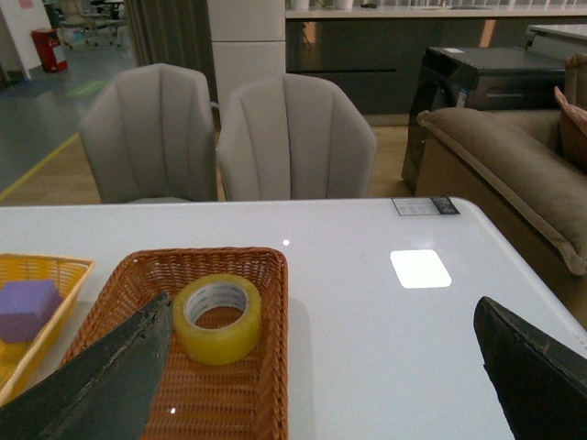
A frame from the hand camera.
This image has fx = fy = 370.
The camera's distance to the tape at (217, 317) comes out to 52cm.
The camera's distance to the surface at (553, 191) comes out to 98cm.
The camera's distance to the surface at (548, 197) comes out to 98cm.
